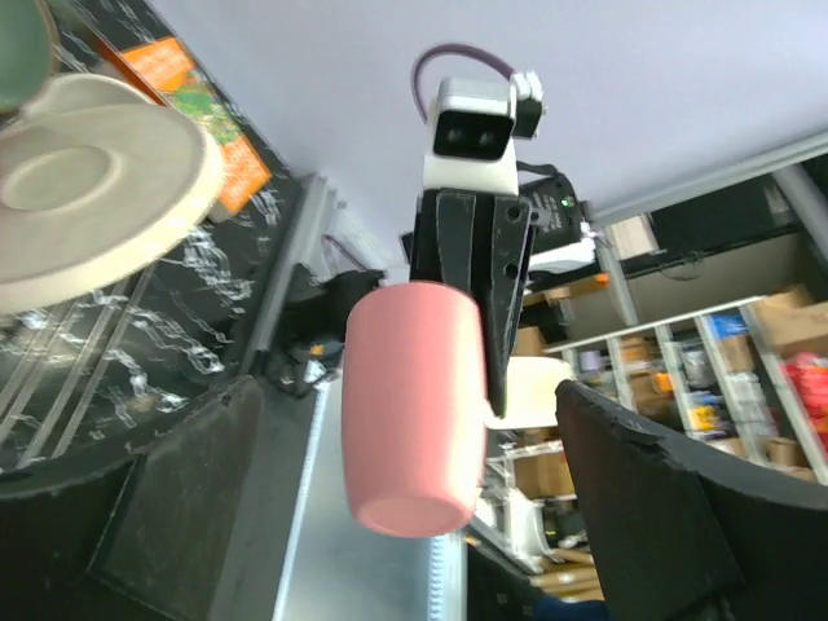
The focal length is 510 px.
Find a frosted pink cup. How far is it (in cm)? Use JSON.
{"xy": [415, 404], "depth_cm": 21.3}
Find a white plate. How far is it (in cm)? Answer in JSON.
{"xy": [105, 186], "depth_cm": 32.1}
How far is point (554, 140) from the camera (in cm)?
79.3
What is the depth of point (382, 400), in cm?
21.8
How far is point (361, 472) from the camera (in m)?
0.210
